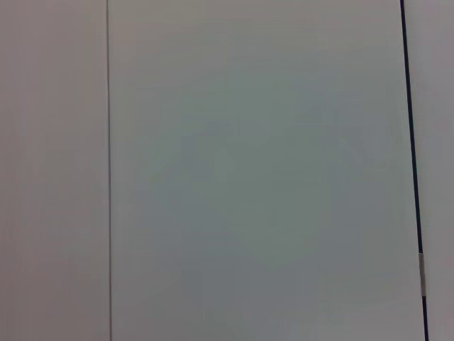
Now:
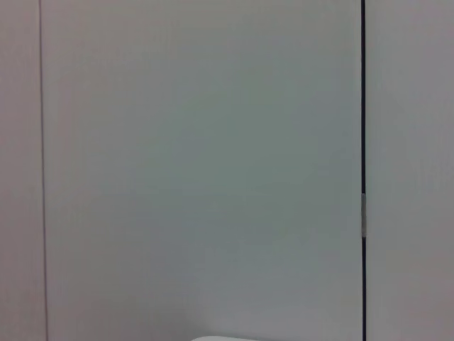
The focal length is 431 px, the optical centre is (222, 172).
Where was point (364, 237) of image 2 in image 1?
[424, 296]
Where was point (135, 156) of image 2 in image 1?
[194, 216]
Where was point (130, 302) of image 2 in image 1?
out of view
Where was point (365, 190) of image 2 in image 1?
[422, 249]
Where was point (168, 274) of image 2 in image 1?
[227, 331]
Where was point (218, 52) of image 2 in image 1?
[270, 119]
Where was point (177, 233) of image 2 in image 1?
[235, 290]
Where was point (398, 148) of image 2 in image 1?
[450, 206]
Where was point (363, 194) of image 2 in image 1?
[420, 253]
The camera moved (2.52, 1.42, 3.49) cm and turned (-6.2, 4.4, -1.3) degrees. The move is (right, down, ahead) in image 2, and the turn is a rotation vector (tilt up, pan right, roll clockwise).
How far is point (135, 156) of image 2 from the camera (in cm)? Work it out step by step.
Same point in image 1: (194, 216)
Lens distortion: small
Corrected for the turn = (194, 216) rotated by (6.2, -4.4, 1.3) degrees = (160, 168)
Parallax in x = 160 - 135 = 25 px
Pixels from centre = 160 - 222 = -62 px
Depth = (focal length · move right - pixels from centre · move ahead) / parallax = (431 · 2.52 - (-62) · 3.49) / 25 = (1086.12 - (-216.38)) / 25 = 1302.5 / 25 = 52.1 cm
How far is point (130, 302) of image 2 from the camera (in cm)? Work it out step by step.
Same point in image 1: out of view, so can't triangulate
Estimated depth ≈ 54.0 cm
